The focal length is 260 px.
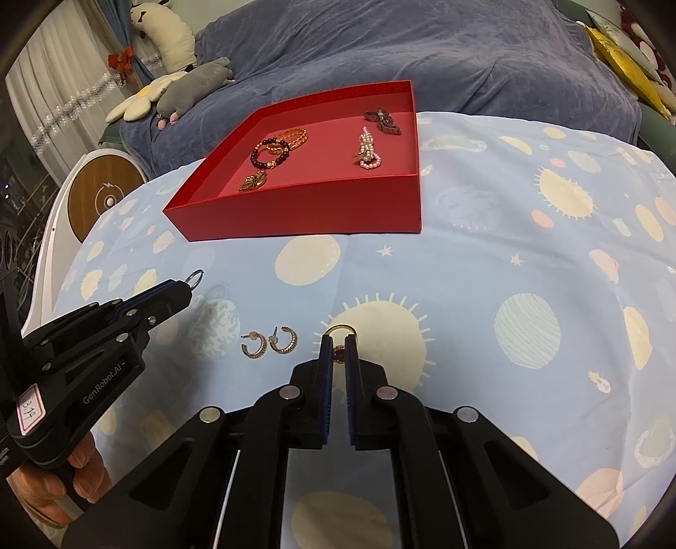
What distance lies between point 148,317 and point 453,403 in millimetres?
171

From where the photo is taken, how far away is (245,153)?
33.1 centimetres

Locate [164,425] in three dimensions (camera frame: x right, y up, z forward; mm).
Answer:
(-128, -112, 136)

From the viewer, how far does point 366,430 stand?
67 millimetres

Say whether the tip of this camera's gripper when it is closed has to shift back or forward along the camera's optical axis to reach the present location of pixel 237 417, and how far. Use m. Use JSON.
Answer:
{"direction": "back", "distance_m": 0.059}

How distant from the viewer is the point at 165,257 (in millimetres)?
249

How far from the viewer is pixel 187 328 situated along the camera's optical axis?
183 mm

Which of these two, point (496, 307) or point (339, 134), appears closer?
point (496, 307)

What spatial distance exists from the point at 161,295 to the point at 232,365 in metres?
0.07

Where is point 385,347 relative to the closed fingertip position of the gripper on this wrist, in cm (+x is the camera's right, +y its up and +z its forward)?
(2.5, -0.4, 1.1)

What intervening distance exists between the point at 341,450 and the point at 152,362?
0.17 m

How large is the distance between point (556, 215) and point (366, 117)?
263 mm

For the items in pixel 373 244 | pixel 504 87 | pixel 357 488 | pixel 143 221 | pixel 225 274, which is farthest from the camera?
pixel 504 87

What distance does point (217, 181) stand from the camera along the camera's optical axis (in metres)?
0.29

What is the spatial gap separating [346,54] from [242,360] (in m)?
1.01

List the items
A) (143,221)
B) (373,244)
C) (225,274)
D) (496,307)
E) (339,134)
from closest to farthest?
(496,307), (373,244), (225,274), (339,134), (143,221)

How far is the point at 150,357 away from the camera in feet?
0.57

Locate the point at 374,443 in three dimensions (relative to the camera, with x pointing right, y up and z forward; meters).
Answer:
(0.011, -0.051, 0.067)

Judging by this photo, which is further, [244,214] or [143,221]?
[143,221]

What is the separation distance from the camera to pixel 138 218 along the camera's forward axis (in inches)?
13.80

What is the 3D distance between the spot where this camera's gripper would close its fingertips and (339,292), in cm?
4.8

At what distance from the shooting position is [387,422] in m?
0.07

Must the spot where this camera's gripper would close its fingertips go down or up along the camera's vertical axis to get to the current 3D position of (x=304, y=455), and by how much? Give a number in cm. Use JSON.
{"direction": "down", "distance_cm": 6.0}

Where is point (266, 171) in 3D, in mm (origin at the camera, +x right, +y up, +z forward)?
(-88, 125, 292)

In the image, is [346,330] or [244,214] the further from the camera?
[244,214]

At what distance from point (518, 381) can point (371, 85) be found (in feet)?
1.18

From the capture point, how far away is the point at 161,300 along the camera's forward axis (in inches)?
5.07
